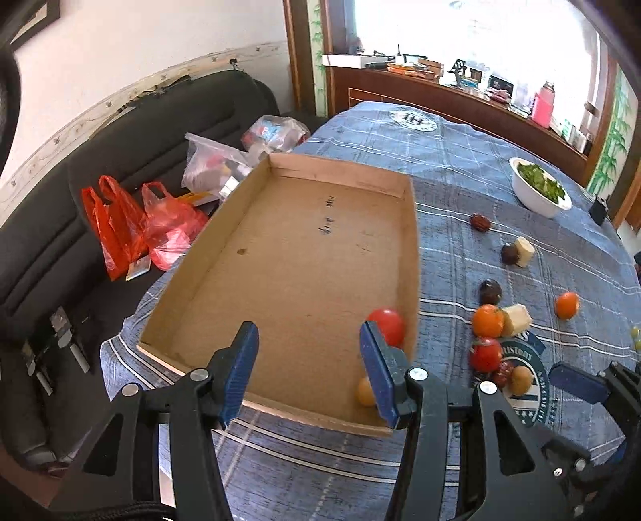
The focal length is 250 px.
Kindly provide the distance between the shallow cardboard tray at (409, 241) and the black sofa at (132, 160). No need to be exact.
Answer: 991 mm.
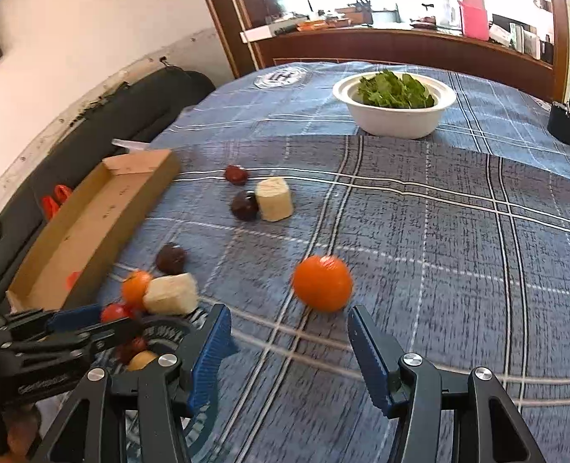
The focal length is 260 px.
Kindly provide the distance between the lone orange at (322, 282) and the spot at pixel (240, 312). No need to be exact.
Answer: 68 mm.
